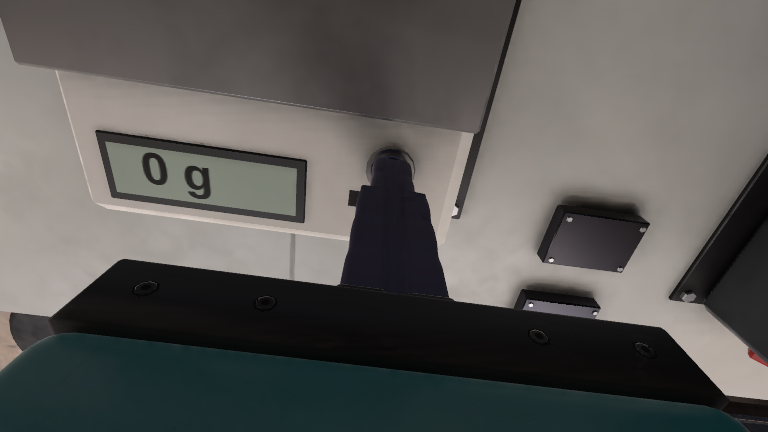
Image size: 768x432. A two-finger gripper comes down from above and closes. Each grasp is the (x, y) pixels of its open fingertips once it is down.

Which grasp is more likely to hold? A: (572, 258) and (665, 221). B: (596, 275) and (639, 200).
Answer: B

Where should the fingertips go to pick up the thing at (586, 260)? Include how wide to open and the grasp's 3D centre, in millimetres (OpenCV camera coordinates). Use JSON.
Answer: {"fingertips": [[571, 269], [606, 199]], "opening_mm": 78, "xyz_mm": [193, 19, 328]}

